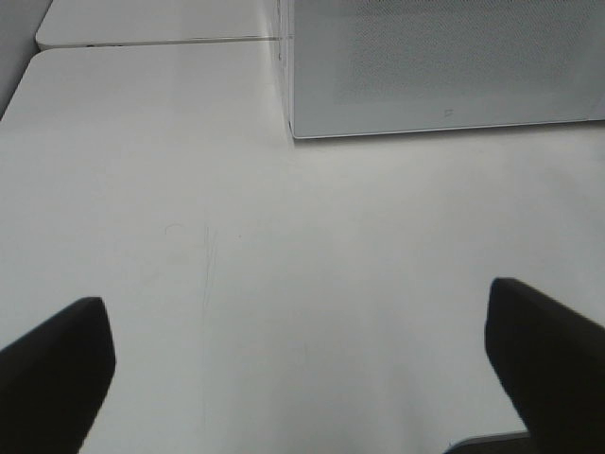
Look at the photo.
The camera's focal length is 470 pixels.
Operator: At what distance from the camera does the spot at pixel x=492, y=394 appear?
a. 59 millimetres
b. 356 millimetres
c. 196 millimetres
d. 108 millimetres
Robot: b
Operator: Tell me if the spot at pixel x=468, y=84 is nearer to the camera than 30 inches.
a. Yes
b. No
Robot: a
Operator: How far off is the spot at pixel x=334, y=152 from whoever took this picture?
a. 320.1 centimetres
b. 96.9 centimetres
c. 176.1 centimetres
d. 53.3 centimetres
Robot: d
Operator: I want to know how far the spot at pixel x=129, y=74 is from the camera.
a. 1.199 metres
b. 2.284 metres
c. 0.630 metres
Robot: c
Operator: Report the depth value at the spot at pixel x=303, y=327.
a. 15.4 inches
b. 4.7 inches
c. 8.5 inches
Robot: a
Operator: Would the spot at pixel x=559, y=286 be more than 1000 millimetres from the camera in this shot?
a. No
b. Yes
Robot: a
